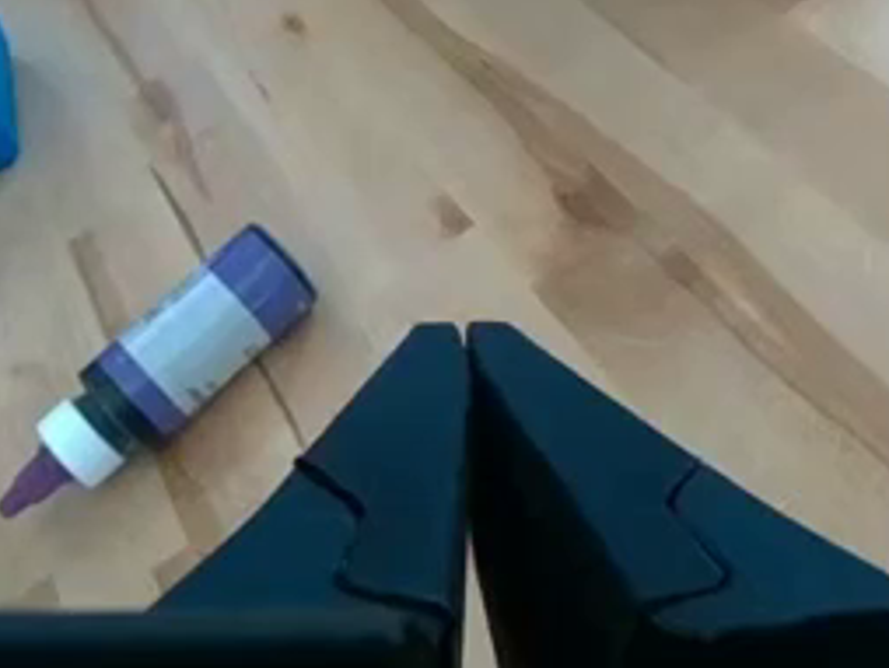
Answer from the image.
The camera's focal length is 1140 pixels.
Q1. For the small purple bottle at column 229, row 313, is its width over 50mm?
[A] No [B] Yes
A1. A

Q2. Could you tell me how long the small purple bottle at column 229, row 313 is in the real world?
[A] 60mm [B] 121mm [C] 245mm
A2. B

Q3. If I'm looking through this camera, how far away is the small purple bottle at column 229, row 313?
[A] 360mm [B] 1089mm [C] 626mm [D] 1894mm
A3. A

